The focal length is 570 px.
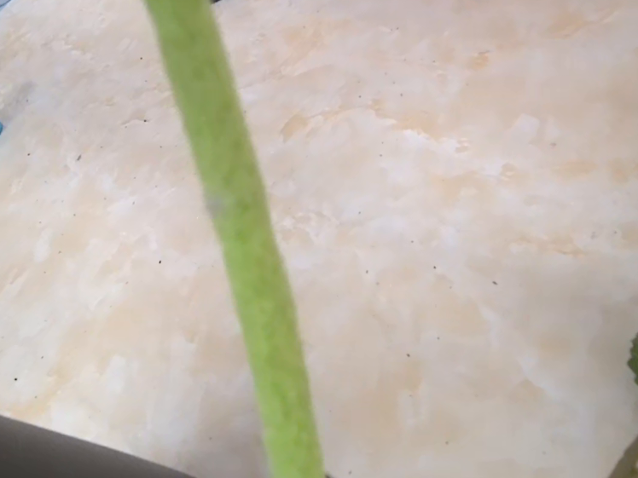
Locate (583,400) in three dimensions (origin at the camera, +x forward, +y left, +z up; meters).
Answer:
(0.216, -0.098, -0.055)

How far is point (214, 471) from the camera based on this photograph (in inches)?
10.05

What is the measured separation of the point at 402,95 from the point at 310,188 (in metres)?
0.073

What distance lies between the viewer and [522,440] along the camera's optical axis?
21.7cm

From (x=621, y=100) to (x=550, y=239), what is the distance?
7.8 centimetres

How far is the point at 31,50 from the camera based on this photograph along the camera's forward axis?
1.764 feet

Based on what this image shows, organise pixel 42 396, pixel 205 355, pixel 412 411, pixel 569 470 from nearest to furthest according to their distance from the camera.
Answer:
pixel 569 470, pixel 412 411, pixel 205 355, pixel 42 396

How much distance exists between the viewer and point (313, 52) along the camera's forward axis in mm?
375

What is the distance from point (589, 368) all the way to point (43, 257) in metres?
0.325

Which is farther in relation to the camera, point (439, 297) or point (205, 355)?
point (205, 355)

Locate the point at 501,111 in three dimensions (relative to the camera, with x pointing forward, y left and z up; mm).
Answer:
(295, -93, 62)

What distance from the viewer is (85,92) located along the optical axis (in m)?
0.461

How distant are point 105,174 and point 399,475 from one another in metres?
0.279

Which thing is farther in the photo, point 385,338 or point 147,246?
point 147,246

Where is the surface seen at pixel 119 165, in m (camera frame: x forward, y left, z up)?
(0.393, 0.139, 0.048)

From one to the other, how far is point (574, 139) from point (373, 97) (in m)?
0.114

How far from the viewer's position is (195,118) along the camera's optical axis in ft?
0.195

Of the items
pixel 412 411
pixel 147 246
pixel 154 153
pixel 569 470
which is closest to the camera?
pixel 569 470

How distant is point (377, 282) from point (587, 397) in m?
0.098

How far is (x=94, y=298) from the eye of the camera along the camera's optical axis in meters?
0.338

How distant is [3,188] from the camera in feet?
1.425

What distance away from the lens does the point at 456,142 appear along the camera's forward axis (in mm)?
296

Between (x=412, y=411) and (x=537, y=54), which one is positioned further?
(x=537, y=54)
